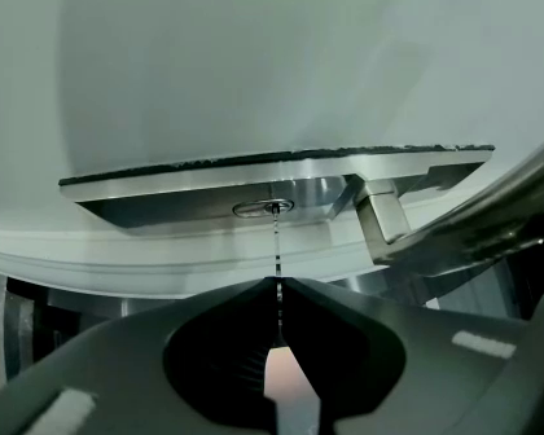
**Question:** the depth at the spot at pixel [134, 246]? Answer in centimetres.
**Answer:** 15.2 centimetres.

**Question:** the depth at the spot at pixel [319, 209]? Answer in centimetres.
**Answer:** 13.6 centimetres.

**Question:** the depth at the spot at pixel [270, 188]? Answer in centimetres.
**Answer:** 9.9 centimetres.

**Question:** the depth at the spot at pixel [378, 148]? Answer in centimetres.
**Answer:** 9.5 centimetres.

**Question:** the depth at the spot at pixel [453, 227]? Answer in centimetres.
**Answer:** 6.7 centimetres.

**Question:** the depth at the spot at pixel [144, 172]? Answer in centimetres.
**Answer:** 8.6 centimetres.

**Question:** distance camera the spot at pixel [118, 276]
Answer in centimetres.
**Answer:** Its depth is about 17.5 centimetres.

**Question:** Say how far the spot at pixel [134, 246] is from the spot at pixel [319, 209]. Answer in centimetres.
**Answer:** I get 15.8 centimetres.

